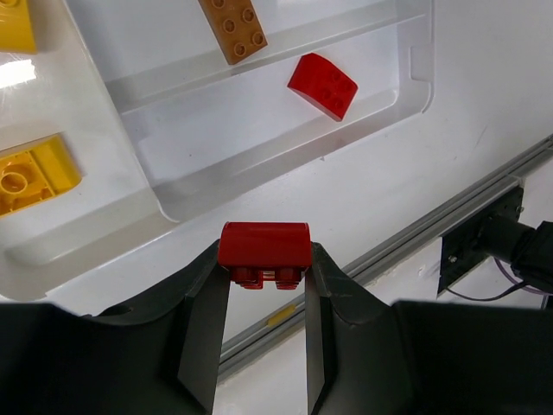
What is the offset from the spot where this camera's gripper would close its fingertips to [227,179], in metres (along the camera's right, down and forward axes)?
(-0.034, -0.042, 0.132)

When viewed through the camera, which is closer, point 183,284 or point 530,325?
point 530,325

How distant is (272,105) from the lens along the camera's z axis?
27.9 centimetres

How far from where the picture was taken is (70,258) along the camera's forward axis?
234 mm

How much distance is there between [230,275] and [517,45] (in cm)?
49.2

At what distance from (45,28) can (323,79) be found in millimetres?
188

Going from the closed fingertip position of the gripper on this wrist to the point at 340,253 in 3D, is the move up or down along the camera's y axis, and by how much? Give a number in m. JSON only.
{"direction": "down", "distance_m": 0.034}

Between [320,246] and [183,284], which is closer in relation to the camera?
[183,284]

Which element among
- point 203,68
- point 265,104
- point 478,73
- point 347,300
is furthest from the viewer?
point 478,73

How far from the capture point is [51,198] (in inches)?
8.02

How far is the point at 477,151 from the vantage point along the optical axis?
46.4 cm

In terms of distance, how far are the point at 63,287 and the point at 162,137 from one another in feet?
0.386

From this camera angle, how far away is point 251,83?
0.263m

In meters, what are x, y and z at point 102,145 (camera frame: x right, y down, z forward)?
(-0.118, -0.044, 0.228)

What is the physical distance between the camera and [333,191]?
35.2cm

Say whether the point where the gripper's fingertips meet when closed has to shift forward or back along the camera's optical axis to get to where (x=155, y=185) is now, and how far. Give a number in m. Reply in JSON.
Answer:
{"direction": "forward", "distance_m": 0.104}

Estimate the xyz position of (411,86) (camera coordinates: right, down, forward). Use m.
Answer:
(0.131, -0.121, 0.328)

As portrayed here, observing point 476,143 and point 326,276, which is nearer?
point 326,276

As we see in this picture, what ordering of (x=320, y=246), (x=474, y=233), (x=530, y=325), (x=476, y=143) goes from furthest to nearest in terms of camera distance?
(x=474, y=233) → (x=476, y=143) → (x=320, y=246) → (x=530, y=325)

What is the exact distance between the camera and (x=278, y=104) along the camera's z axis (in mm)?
282

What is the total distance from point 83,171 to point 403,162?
0.324 meters

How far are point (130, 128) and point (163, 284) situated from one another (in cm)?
17.1

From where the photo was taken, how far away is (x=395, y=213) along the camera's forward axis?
0.421 metres

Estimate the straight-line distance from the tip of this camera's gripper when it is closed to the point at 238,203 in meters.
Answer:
0.155

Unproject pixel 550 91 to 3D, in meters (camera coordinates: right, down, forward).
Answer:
(0.413, -0.180, 0.506)

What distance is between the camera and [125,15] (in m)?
0.206

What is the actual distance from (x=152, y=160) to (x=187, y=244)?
0.261ft
